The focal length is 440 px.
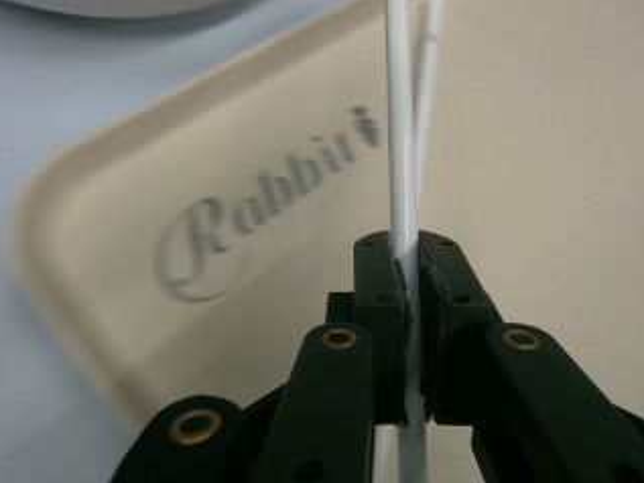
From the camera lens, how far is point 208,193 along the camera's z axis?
16.7 cm

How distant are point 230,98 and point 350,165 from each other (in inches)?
2.16

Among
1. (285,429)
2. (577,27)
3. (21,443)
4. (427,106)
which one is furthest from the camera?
(577,27)

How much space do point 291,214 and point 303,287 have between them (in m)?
0.03

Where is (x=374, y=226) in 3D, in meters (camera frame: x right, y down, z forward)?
(0.020, -0.006, 0.168)

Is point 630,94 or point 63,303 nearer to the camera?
point 63,303

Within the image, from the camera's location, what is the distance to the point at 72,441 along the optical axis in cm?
13.4

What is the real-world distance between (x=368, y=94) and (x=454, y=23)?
0.218ft

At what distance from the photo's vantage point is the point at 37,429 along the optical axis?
0.14 metres

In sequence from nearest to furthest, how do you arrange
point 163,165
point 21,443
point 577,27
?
point 21,443 → point 163,165 → point 577,27

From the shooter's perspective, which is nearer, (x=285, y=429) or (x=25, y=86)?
(x=285, y=429)

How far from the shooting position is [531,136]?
19.0cm

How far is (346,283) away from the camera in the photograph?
6.23 inches

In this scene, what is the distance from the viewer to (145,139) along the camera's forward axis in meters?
0.17

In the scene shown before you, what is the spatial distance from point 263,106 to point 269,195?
41 millimetres

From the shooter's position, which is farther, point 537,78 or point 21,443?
point 537,78

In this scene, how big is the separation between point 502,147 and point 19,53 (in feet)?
0.65

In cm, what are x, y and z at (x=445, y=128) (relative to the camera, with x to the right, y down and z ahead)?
(5.4, -4.9, 18.8)

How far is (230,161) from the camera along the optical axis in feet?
0.57

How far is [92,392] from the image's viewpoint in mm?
139

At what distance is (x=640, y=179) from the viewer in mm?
187

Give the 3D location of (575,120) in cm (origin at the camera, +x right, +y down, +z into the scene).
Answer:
(11.9, -5.7, 19.6)
